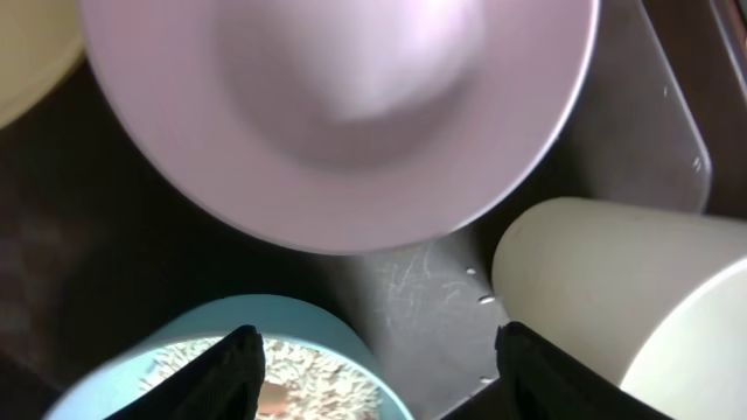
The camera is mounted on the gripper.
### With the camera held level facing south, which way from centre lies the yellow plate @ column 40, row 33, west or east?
East

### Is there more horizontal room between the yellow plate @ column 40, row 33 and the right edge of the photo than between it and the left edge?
Yes

